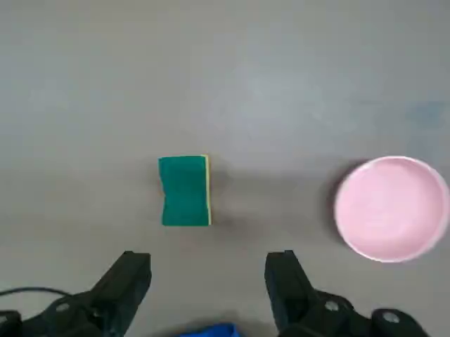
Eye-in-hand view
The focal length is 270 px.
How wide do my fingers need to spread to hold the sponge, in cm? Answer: 7cm
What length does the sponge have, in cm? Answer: 10cm
